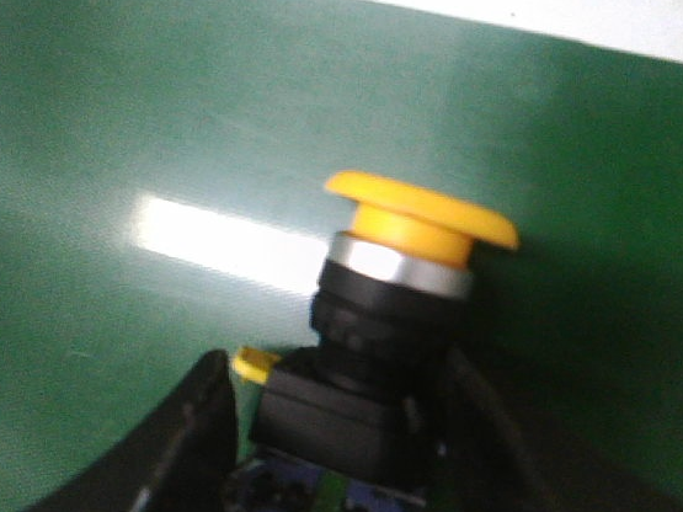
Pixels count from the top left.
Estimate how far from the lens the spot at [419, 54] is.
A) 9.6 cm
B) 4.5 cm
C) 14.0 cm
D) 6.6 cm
C) 14.0 cm
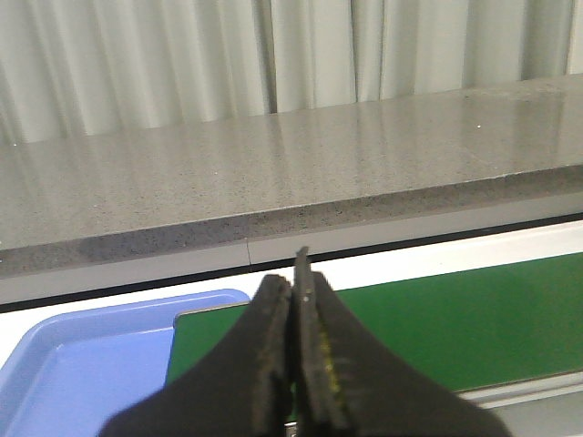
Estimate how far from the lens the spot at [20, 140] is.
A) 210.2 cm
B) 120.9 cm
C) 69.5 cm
B) 120.9 cm
